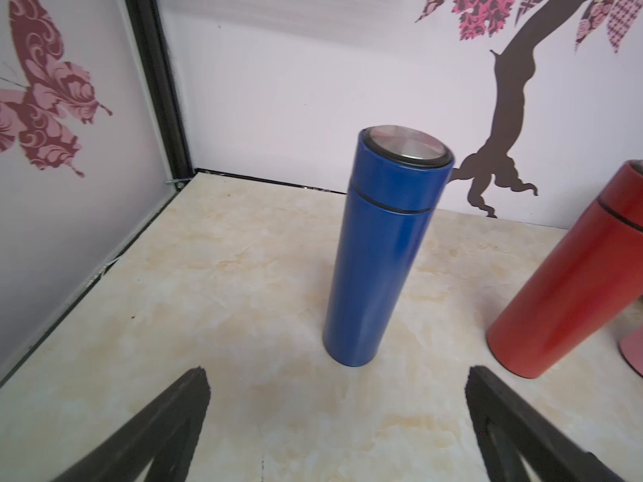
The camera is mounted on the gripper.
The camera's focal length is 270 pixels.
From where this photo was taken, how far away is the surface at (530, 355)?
Approximately 10.9 inches.
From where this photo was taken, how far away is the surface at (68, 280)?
Approximately 14.4 inches.
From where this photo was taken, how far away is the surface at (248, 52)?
Approximately 16.8 inches.
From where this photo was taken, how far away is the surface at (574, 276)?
Approximately 8.7 inches.
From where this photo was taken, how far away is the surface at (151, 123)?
Approximately 18.4 inches.
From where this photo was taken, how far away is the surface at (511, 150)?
Approximately 18.6 inches.
